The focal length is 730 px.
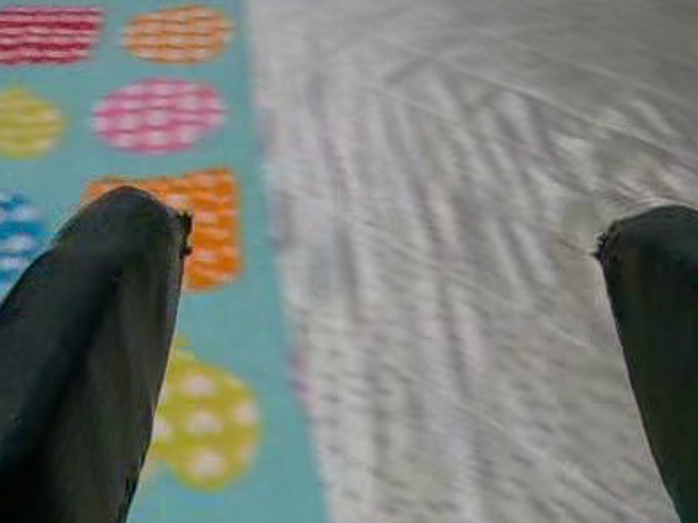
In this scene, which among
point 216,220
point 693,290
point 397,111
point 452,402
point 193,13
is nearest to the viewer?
point 693,290

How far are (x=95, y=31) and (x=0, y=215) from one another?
1.017 feet

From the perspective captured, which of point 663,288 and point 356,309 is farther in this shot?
point 356,309

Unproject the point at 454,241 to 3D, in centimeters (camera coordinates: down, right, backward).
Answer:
(-1.7, 8.7, -60.9)

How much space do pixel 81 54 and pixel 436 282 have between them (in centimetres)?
47.7

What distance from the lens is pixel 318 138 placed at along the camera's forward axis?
69.9cm

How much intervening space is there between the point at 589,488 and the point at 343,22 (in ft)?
1.985

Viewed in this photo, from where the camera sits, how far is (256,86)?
0.756 meters

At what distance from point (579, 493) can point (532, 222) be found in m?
0.243

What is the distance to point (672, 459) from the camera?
8.9cm

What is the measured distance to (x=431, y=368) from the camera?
0.519 meters

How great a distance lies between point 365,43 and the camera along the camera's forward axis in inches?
32.75

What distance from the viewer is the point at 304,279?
1.876ft

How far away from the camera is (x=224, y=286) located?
0.554 metres

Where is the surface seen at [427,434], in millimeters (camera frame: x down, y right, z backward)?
(111, 50, -485)

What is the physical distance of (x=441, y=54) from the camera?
0.820m

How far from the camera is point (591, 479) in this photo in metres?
0.469

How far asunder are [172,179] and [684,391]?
0.593 metres

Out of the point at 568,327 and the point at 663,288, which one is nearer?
the point at 663,288

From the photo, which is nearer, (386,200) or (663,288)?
(663,288)

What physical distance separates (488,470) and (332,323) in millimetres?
149

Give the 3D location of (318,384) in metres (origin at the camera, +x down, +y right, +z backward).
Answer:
(0.083, -0.021, -0.506)

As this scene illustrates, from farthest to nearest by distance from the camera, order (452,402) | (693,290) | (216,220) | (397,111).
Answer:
1. (397,111)
2. (216,220)
3. (452,402)
4. (693,290)
